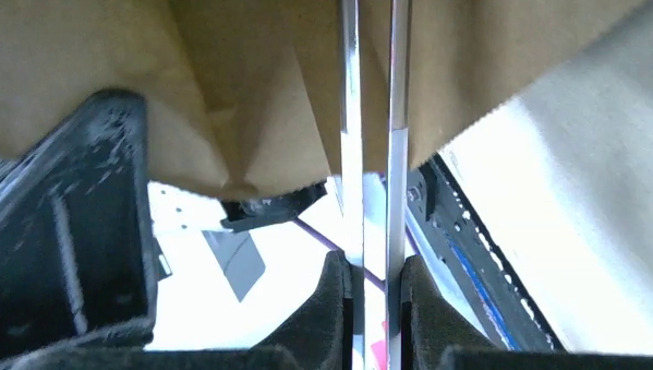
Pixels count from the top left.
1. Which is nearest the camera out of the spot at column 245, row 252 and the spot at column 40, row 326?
spot at column 40, row 326
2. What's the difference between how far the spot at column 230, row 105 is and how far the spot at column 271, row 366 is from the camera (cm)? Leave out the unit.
11.8
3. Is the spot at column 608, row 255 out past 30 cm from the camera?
Nope.
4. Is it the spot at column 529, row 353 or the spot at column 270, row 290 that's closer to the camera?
spot at column 529, row 353
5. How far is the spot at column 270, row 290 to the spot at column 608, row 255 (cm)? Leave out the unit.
122.3
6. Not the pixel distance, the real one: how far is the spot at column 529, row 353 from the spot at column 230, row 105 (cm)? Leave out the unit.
13.3
